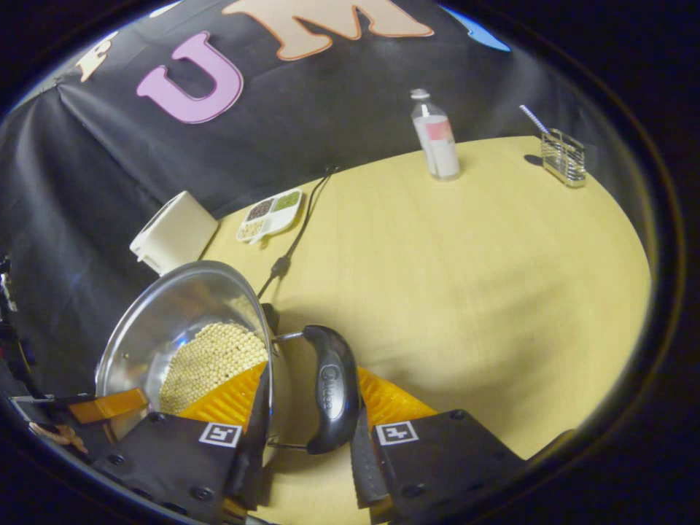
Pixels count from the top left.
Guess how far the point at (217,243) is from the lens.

551 millimetres

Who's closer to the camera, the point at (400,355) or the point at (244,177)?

the point at (400,355)

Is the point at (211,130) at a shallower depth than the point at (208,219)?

yes

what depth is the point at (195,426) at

50 millimetres

